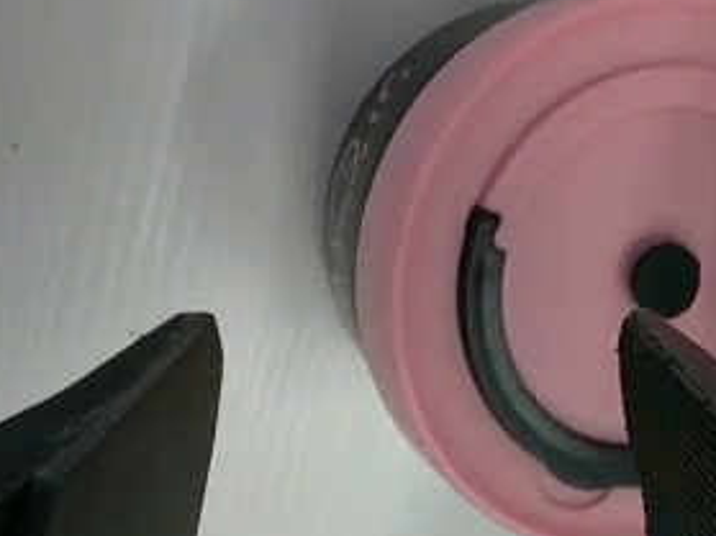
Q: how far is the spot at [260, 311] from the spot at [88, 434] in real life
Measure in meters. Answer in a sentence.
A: A string stretched from the spot at [88, 434] to the spot at [260, 311] would measure 0.165 metres.
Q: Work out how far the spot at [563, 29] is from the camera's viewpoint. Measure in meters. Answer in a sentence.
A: The depth of the spot at [563, 29] is 0.189 metres.
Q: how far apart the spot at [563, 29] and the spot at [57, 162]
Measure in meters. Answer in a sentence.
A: distance from the spot at [563, 29] to the spot at [57, 162] is roughly 0.125 metres
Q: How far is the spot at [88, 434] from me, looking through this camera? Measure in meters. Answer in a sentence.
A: The distance from the camera to the spot at [88, 434] is 0.100 metres.
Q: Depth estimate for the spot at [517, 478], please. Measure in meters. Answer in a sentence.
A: From the lens, the spot at [517, 478] is about 0.210 metres away.
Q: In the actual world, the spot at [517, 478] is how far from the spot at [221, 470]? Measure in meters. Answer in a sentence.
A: The real-world distance between the spot at [517, 478] and the spot at [221, 470] is approximately 0.095 metres.
